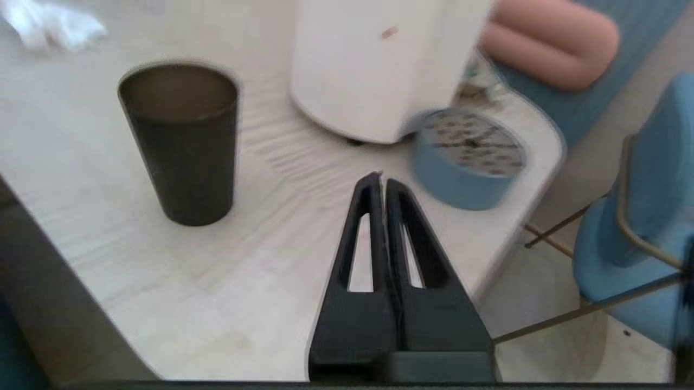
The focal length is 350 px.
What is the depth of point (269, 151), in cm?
39.9
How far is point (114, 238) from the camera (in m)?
0.287
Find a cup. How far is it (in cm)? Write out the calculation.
Position in the image: (179, 95)
Edge pixels: (171, 219), (180, 61)
Size in the image = sqrt((180 - 171)^2 + (219 - 61)^2) = 158 px
Real size ≈ 13.0 cm
Distance from the camera = focal length * real size / size in the image = 350 * 13.0 / 158 = 28.8 cm
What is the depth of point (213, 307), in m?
0.261
